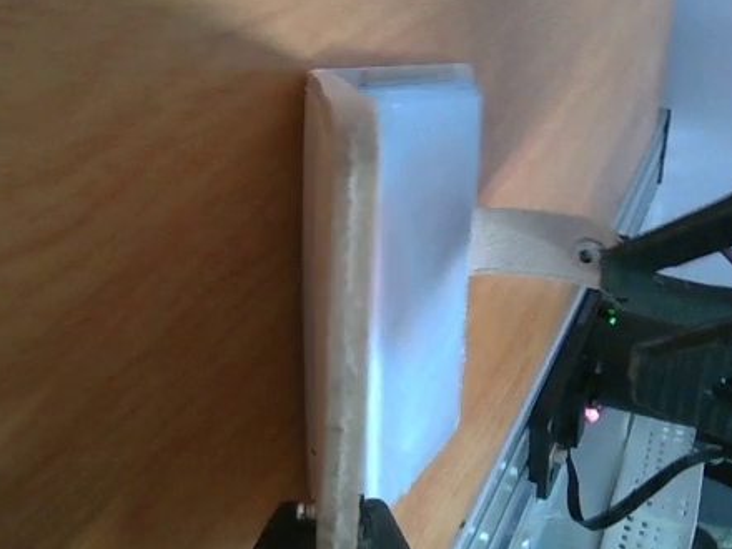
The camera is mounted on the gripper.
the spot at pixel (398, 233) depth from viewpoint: 13.7 cm
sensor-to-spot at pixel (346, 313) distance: 7.8 cm
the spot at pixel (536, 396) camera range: 33.9 cm
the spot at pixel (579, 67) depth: 29.9 cm
